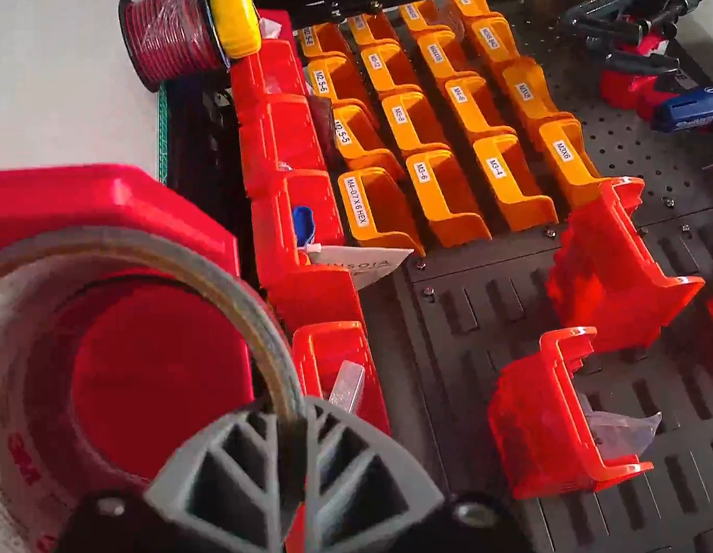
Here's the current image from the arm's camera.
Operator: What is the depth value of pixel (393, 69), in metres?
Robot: 0.693 metres
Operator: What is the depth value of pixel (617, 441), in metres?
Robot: 0.358 metres
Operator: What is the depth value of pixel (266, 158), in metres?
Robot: 0.446 metres
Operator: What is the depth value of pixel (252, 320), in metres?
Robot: 0.103 metres
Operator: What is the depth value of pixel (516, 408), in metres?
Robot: 0.369 metres
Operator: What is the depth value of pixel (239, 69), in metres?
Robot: 0.517 metres
